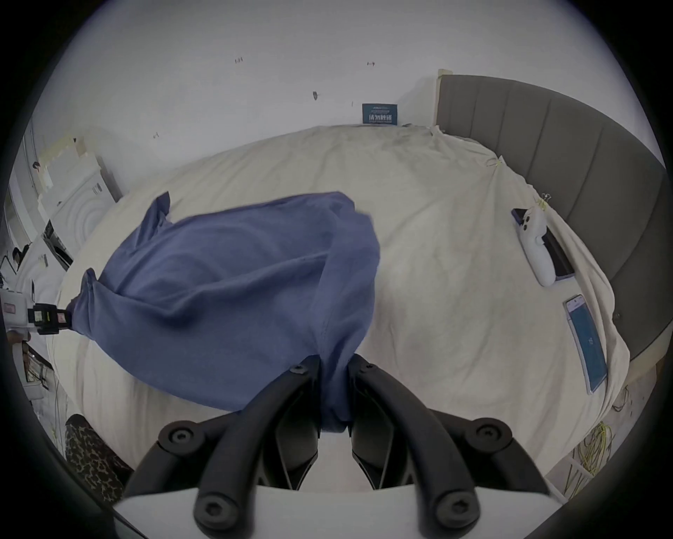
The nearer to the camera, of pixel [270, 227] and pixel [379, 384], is pixel [379, 384].
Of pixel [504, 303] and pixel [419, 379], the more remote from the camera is pixel [504, 303].
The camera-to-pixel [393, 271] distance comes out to 22.5 centimetres.
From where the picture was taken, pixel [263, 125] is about 78.7 centimetres away.
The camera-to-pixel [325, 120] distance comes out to 80.4 centimetres.
